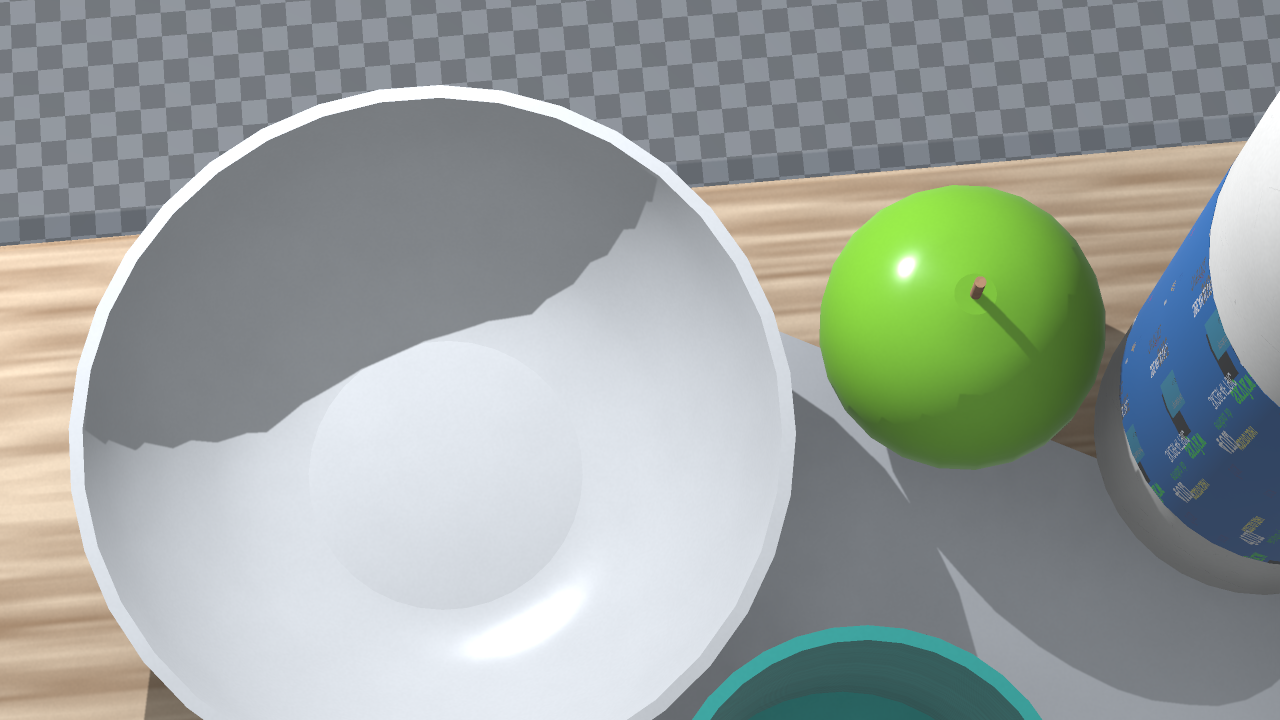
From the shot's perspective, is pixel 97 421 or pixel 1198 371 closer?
pixel 1198 371

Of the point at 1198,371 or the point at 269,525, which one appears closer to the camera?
the point at 1198,371

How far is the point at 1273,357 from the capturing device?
54.9 centimetres

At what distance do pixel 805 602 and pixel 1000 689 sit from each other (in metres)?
0.097

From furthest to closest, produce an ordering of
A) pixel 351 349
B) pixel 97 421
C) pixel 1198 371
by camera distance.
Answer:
1. pixel 351 349
2. pixel 97 421
3. pixel 1198 371

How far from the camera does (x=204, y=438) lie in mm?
702

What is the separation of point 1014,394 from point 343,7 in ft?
3.560

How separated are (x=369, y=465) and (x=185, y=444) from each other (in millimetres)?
43

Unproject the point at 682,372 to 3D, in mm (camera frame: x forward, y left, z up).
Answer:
(702, -10, -3)

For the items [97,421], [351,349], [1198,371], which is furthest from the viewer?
[351,349]

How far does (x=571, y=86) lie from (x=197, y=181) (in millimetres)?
1022

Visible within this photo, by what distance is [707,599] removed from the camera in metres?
0.676

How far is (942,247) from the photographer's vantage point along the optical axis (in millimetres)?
669

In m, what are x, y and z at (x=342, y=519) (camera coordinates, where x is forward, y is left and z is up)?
(0.709, 0.069, -0.037)

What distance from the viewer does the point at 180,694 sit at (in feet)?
2.140

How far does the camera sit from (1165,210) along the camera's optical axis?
0.732 meters

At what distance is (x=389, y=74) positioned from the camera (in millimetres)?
1695

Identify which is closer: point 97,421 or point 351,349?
point 97,421

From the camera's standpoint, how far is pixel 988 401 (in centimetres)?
66.6

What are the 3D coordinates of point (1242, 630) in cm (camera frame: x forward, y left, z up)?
(70.7, -13.8, -6.2)

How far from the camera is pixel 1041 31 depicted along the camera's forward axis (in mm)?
1701

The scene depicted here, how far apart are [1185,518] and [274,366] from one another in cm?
21.1

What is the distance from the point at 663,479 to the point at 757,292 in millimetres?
56
